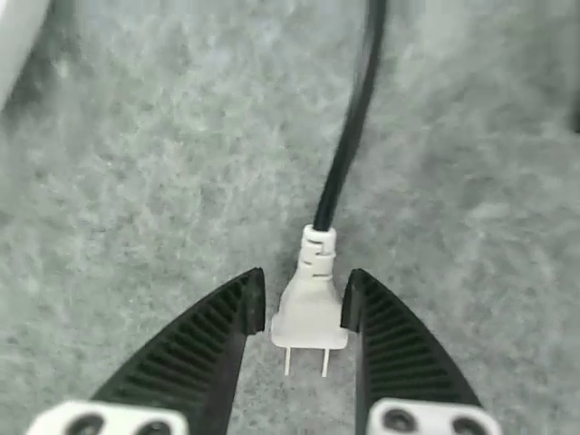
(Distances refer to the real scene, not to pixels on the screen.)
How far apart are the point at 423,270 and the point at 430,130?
0.156ft

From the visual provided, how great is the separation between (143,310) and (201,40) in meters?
0.088

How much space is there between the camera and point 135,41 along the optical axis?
0.112 m

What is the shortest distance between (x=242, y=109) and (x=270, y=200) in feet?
0.095

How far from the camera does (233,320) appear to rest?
10.6 cm

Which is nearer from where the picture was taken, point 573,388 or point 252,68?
point 252,68

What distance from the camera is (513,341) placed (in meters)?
0.153

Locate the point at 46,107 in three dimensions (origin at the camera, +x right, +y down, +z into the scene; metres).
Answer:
(-0.067, -0.030, 0.116)

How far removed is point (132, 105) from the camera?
0.387 ft

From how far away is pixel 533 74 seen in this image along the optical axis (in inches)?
4.74

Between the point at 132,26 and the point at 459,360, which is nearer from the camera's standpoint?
the point at 132,26

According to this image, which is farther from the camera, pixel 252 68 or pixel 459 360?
pixel 459 360

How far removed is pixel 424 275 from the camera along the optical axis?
0.464 feet

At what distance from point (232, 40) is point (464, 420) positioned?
0.341 ft

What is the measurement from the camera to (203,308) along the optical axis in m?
0.108

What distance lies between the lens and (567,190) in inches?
5.26

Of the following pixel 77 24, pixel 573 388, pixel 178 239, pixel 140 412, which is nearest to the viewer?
pixel 140 412

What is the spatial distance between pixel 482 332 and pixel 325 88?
105 mm

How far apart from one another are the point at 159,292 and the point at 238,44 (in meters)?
0.082

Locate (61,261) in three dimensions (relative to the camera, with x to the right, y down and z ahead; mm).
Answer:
(-72, 15, 132)

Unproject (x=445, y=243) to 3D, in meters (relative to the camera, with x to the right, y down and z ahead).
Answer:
(0.053, 0.010, 0.138)

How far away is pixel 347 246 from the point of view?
13.6cm

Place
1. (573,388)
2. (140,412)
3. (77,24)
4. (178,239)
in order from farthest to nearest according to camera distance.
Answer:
(573,388) > (178,239) > (77,24) > (140,412)
